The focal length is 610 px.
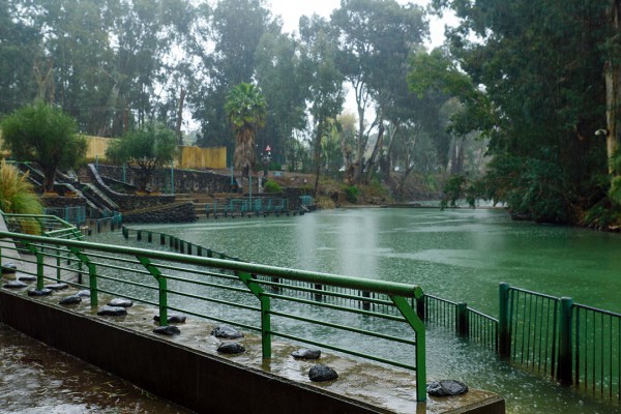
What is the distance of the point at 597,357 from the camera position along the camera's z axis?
25.7 feet

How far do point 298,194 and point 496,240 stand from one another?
28.7m

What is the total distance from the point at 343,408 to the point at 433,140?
230ft

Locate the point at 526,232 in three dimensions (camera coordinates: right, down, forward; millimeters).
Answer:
(10028, 1178, 28234)

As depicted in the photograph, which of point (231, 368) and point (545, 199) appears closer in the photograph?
point (231, 368)

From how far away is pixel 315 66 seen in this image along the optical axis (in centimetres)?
6019

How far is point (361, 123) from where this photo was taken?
64.6m

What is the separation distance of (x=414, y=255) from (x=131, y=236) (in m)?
12.8

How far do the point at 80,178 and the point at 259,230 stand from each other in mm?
16476

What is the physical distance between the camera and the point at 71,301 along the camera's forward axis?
6277 millimetres

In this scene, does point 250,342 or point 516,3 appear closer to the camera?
point 250,342

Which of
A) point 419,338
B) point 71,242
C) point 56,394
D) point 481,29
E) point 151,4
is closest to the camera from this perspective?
point 419,338

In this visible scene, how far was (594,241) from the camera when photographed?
23.0 m

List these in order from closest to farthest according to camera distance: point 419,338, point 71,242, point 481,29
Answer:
point 419,338
point 71,242
point 481,29

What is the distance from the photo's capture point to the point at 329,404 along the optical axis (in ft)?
11.3

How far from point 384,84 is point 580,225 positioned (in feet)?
119

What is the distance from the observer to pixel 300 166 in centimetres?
7300

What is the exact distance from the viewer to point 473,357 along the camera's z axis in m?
8.07

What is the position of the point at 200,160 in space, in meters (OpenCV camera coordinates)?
(-10.85, -4.53, 59.81)

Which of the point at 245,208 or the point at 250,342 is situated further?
the point at 245,208

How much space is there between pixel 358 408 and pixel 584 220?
29.3 m

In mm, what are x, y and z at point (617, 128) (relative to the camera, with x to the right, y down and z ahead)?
(13156, -3350, 26047)

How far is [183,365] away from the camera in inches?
177
